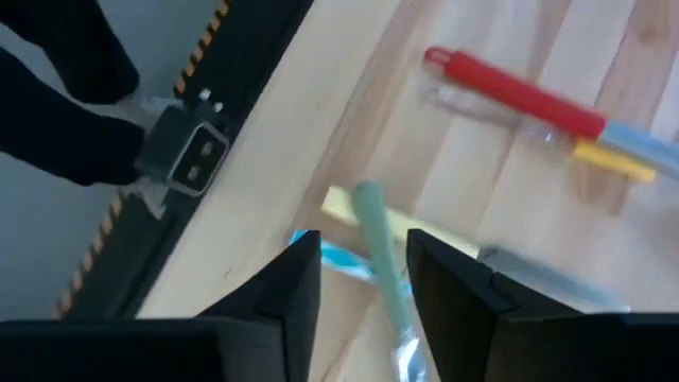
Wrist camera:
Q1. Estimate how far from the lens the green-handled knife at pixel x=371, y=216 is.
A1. 226 mm, roughly.

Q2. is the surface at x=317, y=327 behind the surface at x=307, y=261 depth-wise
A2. Yes.

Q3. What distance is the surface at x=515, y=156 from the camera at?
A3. 246 mm, roughly.

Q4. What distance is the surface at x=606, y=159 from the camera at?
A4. The surface at x=606, y=159 sits about 242 mm away.

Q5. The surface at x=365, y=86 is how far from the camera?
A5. Approximately 257 mm.

